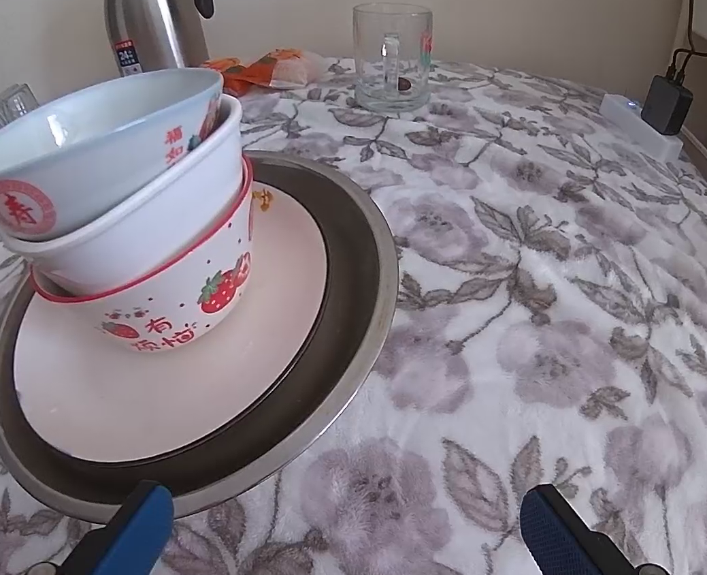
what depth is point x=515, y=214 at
about 299 millimetres
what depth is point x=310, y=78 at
about 475 millimetres
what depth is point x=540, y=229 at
about 287 millimetres
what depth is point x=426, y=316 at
about 243 millimetres
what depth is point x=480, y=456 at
about 185 millimetres
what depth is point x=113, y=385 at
about 184 millimetres
